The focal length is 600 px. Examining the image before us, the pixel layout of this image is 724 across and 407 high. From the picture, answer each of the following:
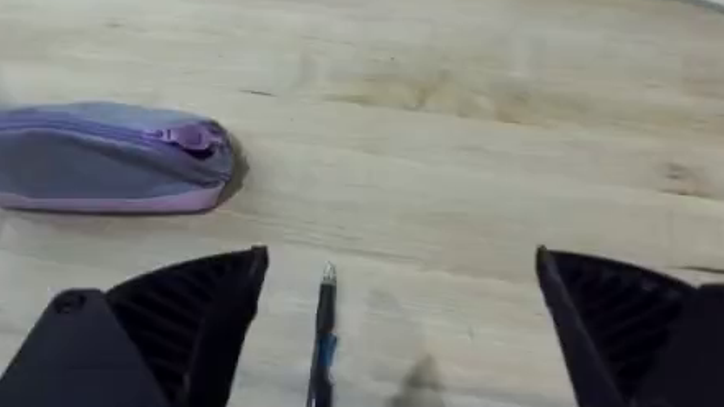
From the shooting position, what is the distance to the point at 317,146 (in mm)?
526

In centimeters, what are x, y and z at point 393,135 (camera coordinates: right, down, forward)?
(2.7, -5.9, 51.8)

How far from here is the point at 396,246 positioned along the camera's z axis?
481mm

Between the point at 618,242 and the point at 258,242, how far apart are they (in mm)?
287

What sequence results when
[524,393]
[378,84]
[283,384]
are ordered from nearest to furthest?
[524,393] → [283,384] → [378,84]

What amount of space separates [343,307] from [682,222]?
27.0cm

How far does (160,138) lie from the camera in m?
0.45

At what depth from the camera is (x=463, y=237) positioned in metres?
0.47

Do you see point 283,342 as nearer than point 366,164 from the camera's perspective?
Yes

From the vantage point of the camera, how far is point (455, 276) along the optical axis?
465 mm

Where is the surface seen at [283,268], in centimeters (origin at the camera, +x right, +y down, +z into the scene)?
(-6.3, 5.2, 48.9)

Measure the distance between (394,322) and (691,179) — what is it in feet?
0.86

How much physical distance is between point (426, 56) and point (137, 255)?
11.97 inches

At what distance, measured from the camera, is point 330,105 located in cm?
53.9

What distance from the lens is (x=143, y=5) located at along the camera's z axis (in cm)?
61.3

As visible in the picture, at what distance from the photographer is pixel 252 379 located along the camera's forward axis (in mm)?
461

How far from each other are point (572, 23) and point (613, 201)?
0.17 metres

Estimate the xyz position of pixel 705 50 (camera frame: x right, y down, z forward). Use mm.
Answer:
(297, -133, 504)

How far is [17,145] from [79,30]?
0.640 feet

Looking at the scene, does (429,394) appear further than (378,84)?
No

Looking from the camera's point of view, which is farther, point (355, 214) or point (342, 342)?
point (355, 214)

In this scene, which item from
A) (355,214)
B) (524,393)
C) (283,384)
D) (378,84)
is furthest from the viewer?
(378,84)

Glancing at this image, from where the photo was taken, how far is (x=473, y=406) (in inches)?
16.84
